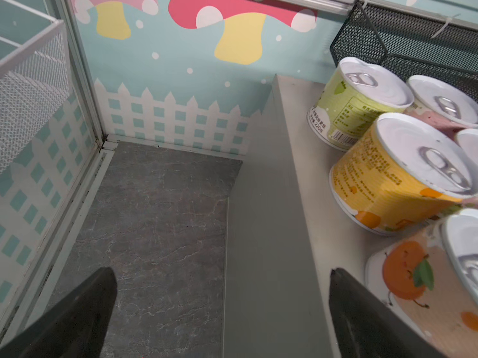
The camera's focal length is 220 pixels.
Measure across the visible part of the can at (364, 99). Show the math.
True span ≈ 9.3 cm
Endpoints: (335, 147), (384, 68)
Span in pixels = √((384 - 335)² + (147 - 68)²) = 93 px
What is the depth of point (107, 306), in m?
0.091
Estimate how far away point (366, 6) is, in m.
0.387
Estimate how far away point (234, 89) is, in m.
0.552
